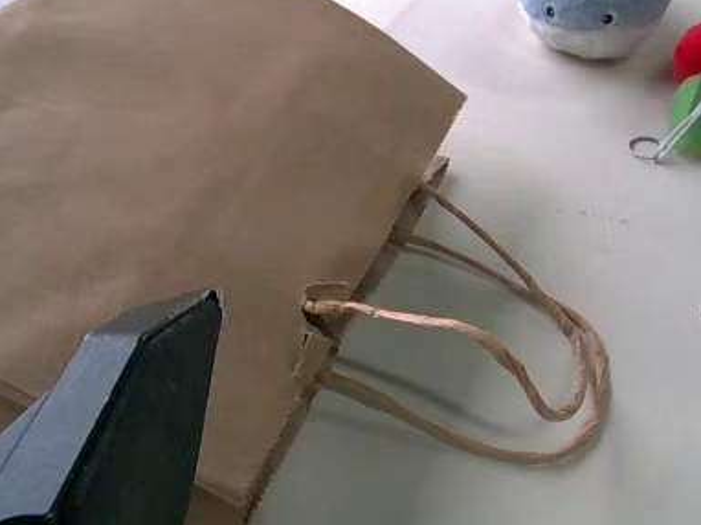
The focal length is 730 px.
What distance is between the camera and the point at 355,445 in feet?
0.803

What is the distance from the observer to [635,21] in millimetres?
350

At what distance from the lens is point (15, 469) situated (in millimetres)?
65

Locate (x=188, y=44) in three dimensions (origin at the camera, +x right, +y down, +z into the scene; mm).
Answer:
(-57, -77, 261)

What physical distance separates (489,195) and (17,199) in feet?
0.616

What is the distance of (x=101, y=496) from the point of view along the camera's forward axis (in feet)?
0.219

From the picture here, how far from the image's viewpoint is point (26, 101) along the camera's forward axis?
23.0 centimetres

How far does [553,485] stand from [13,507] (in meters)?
0.201

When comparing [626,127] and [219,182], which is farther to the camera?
[626,127]

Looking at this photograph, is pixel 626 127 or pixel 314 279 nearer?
pixel 314 279

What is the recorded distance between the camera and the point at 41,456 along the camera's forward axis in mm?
66

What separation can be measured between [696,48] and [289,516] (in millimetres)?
279

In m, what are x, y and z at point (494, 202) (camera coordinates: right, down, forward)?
(0.063, -0.026, 0.314)

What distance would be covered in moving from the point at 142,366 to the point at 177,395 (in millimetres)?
12

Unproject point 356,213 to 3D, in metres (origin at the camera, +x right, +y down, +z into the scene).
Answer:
(0.002, -0.017, 0.253)

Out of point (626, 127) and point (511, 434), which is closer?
point (511, 434)

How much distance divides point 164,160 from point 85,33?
55 mm

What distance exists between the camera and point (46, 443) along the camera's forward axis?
67mm

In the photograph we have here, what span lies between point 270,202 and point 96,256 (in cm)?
5.7

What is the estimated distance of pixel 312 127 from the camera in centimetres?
26.2

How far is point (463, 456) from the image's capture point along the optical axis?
240 mm
